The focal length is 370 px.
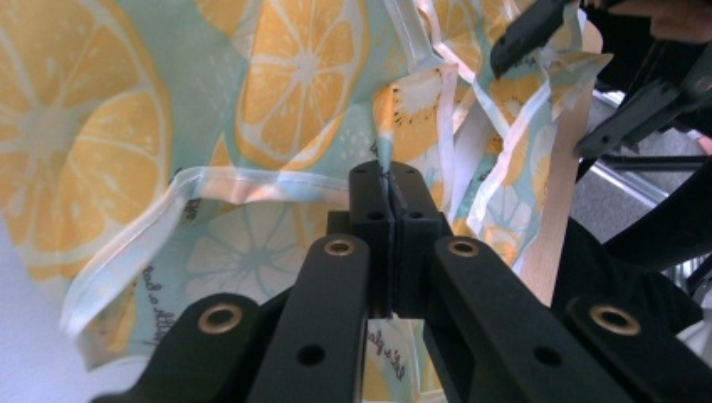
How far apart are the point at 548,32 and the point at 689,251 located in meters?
0.352

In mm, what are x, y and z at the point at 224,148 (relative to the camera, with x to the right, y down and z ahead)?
(-52, -21, 144)

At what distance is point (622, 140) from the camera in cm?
16.0

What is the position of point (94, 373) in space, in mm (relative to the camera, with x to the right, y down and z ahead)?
(-82, 54, 113)

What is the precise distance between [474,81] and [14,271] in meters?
0.207

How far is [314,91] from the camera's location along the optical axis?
157 millimetres

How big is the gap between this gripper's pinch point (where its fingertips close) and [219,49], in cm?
8.7

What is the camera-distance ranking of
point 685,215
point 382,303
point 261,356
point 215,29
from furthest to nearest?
point 685,215 > point 215,29 > point 382,303 > point 261,356

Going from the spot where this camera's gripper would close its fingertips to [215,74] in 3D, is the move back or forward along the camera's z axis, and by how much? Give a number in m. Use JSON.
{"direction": "forward", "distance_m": 0.034}

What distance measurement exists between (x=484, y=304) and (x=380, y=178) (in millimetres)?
58

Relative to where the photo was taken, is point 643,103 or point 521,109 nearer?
point 643,103

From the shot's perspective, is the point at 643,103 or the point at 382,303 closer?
the point at 382,303

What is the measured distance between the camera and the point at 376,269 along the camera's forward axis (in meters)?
0.089

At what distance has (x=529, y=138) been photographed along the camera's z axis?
0.178m

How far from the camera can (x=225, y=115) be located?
0.143m

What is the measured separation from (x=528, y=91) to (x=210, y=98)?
0.508ft

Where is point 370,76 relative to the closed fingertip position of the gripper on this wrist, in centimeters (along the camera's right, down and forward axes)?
(0.2, -5.2, 5.8)

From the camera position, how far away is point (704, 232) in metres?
0.363

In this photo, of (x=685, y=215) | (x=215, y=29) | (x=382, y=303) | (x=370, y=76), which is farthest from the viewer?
(x=685, y=215)

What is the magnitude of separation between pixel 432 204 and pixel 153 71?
11.4 cm

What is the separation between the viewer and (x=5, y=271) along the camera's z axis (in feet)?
0.417

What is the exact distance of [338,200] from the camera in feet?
0.450

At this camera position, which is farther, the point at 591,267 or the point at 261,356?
the point at 591,267

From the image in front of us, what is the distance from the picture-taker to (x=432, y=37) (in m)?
0.181

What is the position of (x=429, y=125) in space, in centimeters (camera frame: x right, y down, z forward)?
(3.4, -3.6, 17.2)

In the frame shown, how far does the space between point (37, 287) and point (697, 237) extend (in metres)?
0.518

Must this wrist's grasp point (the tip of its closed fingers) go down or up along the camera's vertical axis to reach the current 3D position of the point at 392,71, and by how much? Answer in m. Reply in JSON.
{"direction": "up", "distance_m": 0.056}
